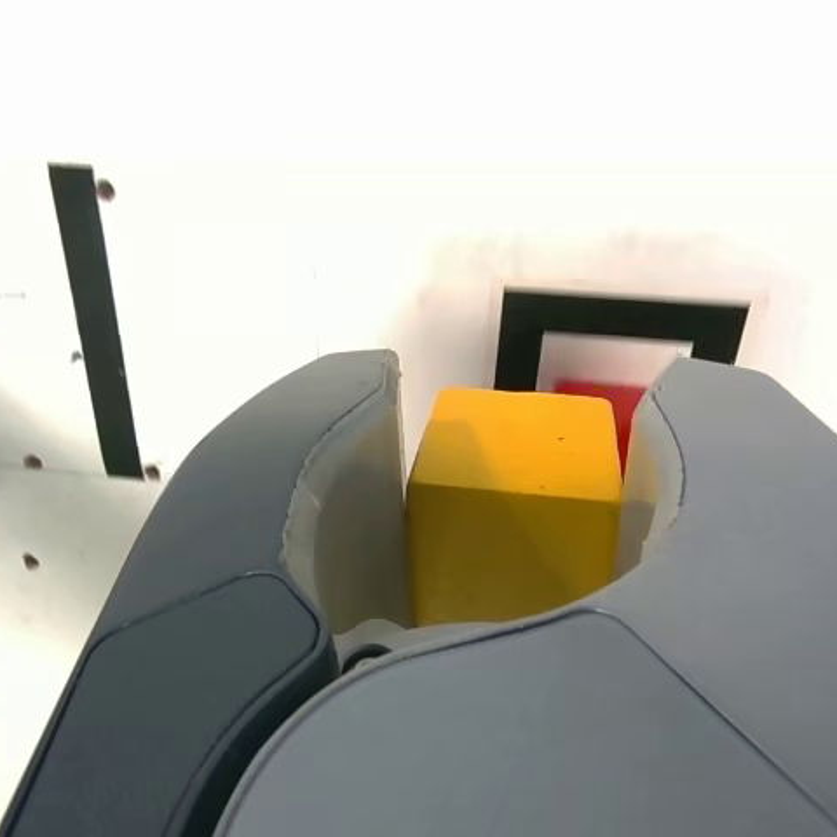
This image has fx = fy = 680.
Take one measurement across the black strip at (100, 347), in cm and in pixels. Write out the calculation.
True size ≈ 14.5 cm
Edges: (70, 166), (121, 474)
Size in the image = √((121 - 70)² + (474 - 166)²) = 312 px
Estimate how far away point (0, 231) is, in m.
0.293
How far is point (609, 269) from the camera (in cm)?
26.9
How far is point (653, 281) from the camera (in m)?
0.269
